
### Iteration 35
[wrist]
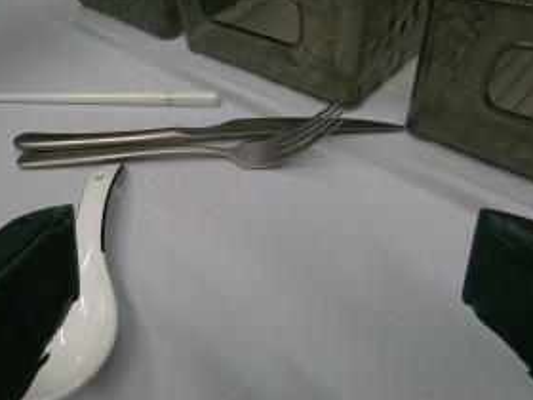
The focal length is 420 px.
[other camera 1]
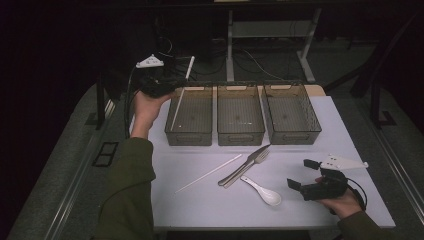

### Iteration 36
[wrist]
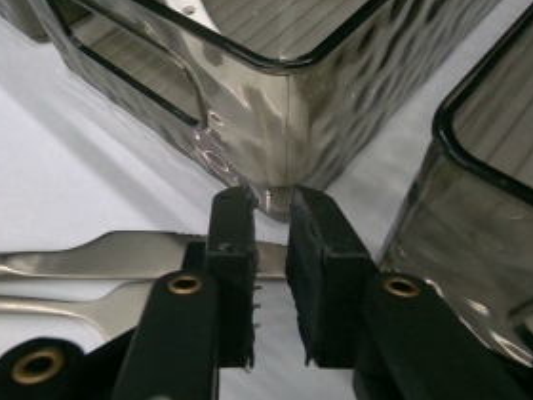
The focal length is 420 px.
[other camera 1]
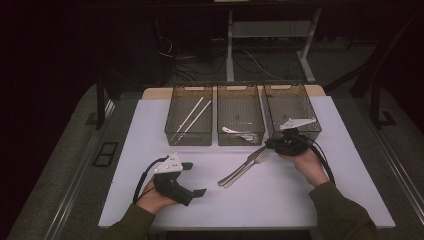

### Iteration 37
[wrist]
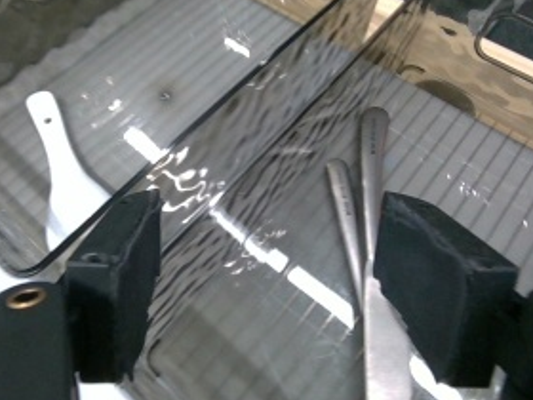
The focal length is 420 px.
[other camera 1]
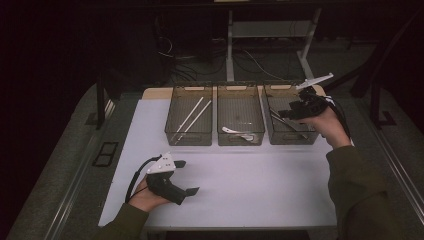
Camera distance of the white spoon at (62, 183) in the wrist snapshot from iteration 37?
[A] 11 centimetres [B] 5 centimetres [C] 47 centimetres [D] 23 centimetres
D

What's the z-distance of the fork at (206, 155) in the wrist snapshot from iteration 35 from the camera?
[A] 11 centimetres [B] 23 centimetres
B

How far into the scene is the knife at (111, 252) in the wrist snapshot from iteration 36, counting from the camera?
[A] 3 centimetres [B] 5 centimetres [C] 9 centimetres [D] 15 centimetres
D

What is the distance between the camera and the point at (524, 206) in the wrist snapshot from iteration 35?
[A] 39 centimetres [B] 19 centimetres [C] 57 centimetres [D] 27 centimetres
B

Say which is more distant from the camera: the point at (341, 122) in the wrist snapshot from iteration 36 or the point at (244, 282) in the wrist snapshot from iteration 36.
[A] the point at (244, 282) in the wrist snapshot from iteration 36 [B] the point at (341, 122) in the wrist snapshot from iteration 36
B

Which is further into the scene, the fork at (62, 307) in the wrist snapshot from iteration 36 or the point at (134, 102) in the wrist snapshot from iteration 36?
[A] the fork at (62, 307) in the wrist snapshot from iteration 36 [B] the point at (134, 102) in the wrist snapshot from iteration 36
B

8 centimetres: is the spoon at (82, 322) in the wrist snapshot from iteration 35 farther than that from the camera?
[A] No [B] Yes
B

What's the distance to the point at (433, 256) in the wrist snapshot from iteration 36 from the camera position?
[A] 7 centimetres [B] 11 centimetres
B

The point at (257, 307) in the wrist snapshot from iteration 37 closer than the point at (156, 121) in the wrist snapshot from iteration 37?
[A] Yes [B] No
A

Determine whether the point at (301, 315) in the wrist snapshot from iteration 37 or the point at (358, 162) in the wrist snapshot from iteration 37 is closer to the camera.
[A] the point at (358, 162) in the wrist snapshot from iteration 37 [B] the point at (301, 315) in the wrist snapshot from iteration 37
B

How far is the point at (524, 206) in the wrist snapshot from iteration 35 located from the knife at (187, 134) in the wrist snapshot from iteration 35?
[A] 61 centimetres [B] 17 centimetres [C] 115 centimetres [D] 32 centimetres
B

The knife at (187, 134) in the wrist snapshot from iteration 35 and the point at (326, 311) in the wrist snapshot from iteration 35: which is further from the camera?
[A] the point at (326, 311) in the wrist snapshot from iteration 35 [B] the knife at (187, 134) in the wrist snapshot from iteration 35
B

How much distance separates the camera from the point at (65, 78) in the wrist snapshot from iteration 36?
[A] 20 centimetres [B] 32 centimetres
A

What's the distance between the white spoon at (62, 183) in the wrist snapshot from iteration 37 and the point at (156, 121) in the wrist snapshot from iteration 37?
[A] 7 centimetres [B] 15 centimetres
A

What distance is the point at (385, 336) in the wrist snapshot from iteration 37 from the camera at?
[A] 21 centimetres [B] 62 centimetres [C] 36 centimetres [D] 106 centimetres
A

